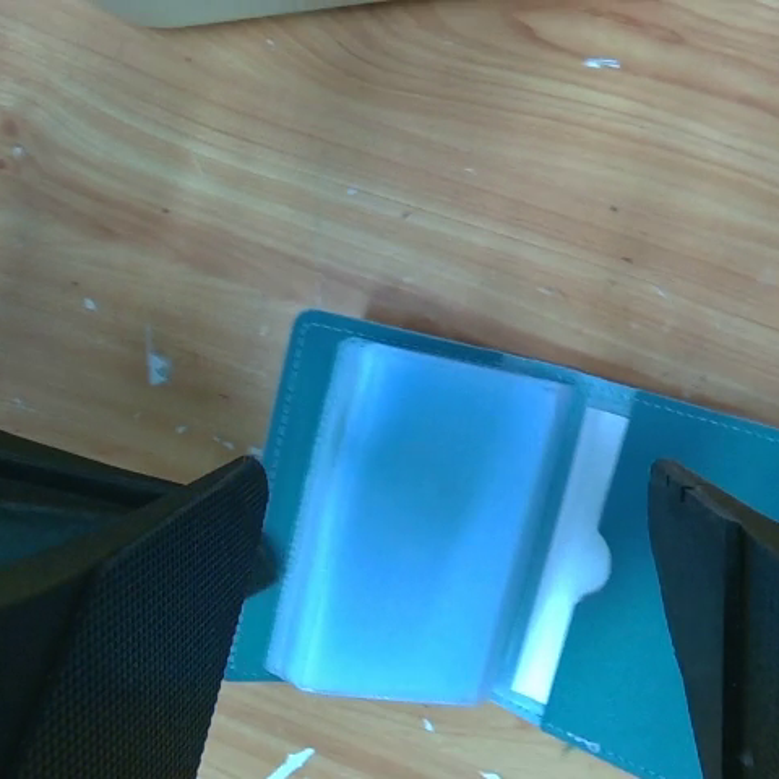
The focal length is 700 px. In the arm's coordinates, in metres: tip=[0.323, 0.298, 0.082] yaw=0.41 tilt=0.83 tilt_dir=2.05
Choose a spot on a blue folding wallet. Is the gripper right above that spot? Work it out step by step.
Blue folding wallet: at (463, 455)
Spot straight below the gripper: (471, 455)
Error right in the picture ≈ -0.002 m
Error up in the picture ≈ 0.000 m
Picture right, in the arm's axes = (cos(yaw), sin(yaw)) = (cos(0.41), sin(0.41)) = (0.917, 0.399)
Picture up, in the arm's axes = (-sin(yaw), cos(yaw)) = (-0.399, 0.917)
Move = error right * picture right + error up * picture up = -0.002 * (0.917, 0.399) + 0.000 * (-0.399, 0.917) = (-0.002, -0.001) m
Target = tip + move = (0.323, 0.298) + (-0.002, -0.001) = (0.321, 0.297) m
Length of the move = sqrt((-0.002)^2 + (-0.001)^2) = 0.002 m
Lined up (within 0.02 m)? 0.002 < 0.02, so yes
